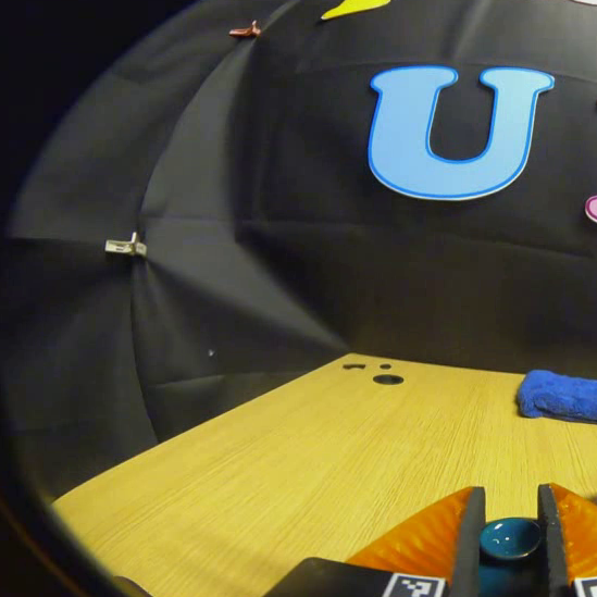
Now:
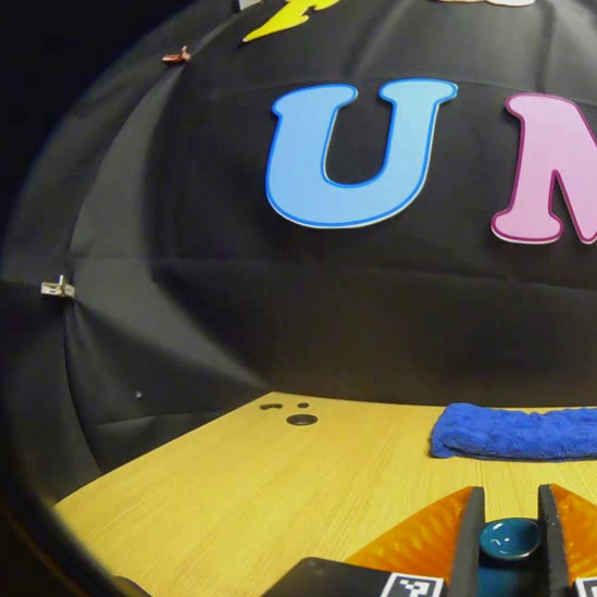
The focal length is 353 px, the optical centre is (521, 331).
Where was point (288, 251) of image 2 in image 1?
[385, 219]
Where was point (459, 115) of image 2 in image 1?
[554, 105]
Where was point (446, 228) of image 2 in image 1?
[542, 208]
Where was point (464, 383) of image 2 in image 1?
[546, 352]
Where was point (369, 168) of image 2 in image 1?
[473, 147]
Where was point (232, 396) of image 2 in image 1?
[312, 356]
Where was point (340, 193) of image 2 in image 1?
[445, 167]
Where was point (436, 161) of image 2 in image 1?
[535, 145]
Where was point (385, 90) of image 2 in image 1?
[486, 76]
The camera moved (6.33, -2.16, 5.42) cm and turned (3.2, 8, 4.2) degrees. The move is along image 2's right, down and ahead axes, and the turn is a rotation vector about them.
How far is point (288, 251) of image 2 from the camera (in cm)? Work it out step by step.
Same point in image 1: (385, 219)
Lens distortion: too large to triangulate
Estimated depth ≈ 50.0 cm
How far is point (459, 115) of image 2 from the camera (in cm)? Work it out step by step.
Same point in image 1: (554, 105)
Lens distortion: too large to triangulate
Estimated depth ≈ 50.7 cm
